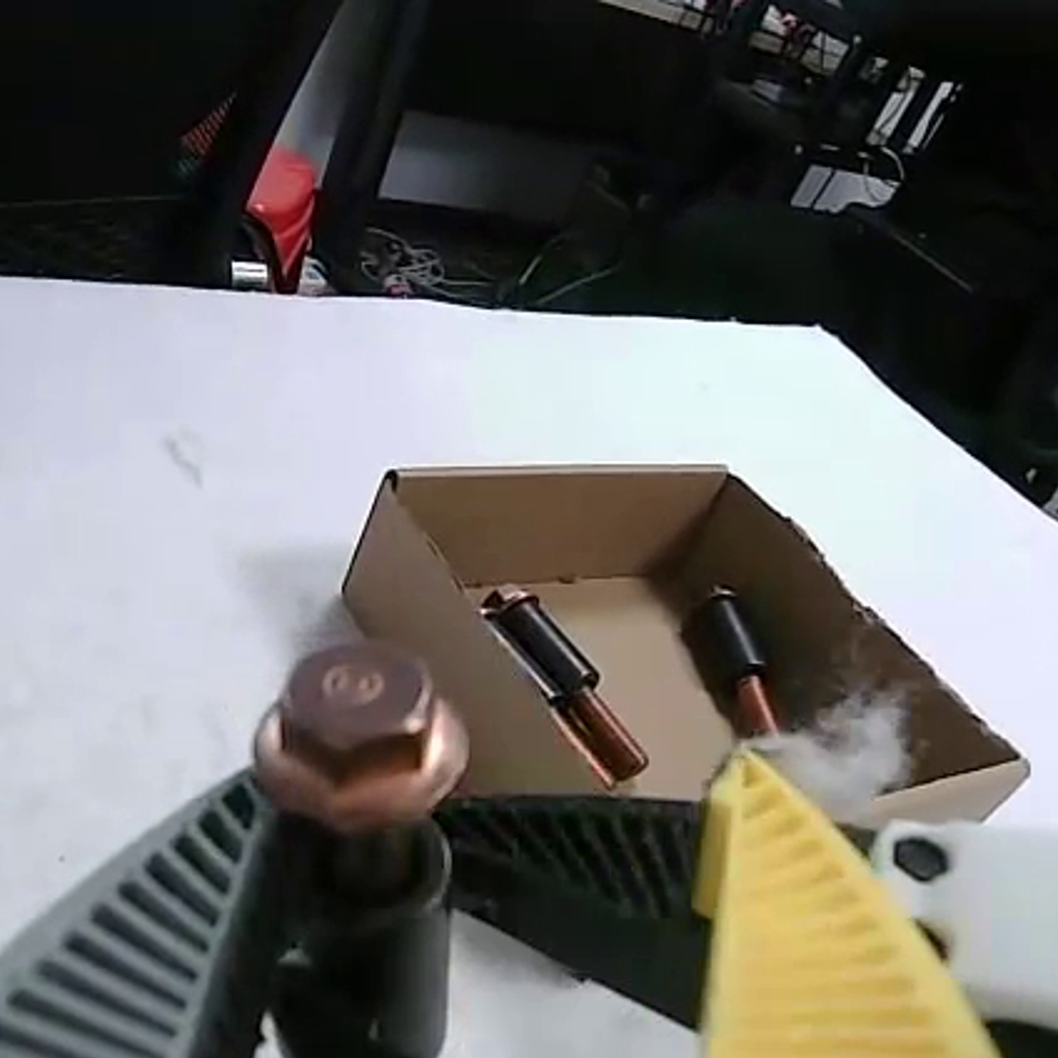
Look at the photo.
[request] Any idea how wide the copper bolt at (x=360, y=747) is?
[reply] The copper bolt at (x=360, y=747): about 2.0 centimetres.
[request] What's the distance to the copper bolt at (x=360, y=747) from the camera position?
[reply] 11.0 centimetres.
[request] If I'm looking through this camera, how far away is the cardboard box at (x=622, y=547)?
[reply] 41.0 centimetres or so.
